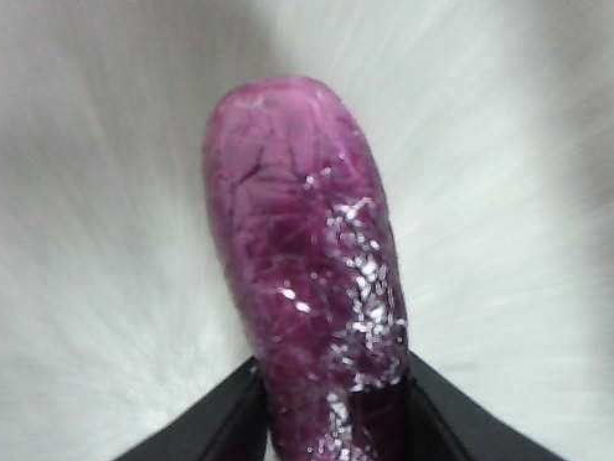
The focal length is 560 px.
Question: From this vantage point, how far off is the spot at (390, 383)? Roughly is fine. Reply in plain English.
Answer: In this image, the depth of the spot at (390, 383) is roughly 0.11 m.

Question: In terms of distance to the camera, which is greater: the spot at (125, 184) or the spot at (577, 177)? Reply in plain English.
Answer: Of the spot at (125, 184) and the spot at (577, 177), the one with the larger depth is the spot at (577, 177).

Question: Depth to the spot at (143, 343), please. Roughly is fine. Reply in plain English.
Answer: The spot at (143, 343) sits 0.23 m from the camera.

